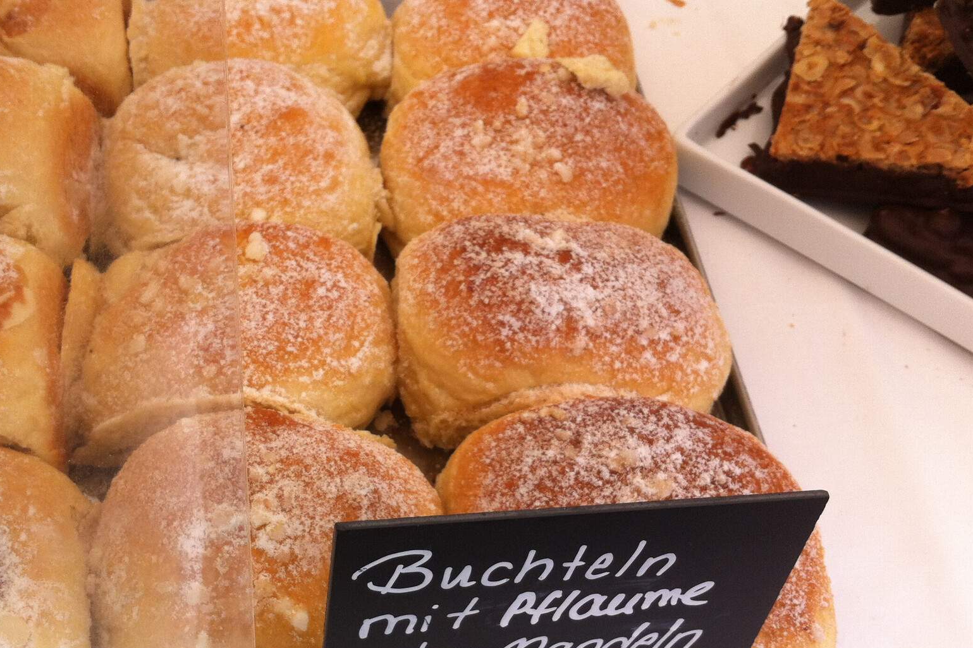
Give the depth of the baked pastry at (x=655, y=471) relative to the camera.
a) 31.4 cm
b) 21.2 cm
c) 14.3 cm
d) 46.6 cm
a

